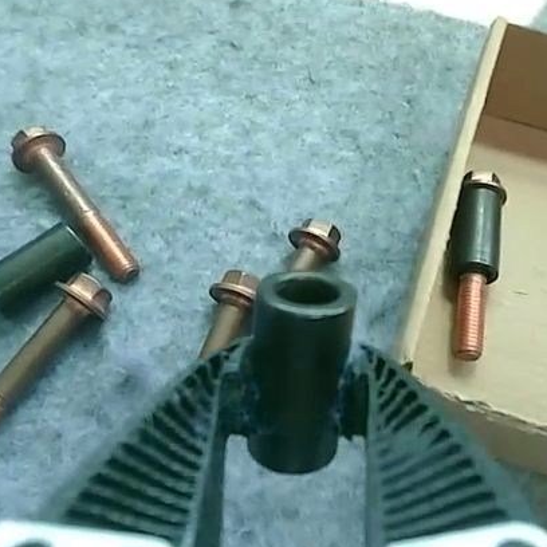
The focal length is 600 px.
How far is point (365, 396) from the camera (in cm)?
11.0
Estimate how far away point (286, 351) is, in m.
0.103
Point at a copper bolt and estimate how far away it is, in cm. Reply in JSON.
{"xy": [36, 146], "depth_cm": 23.6}
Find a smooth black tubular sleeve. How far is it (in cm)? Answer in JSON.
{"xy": [298, 347], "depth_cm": 10.3}
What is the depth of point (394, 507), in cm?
8.1
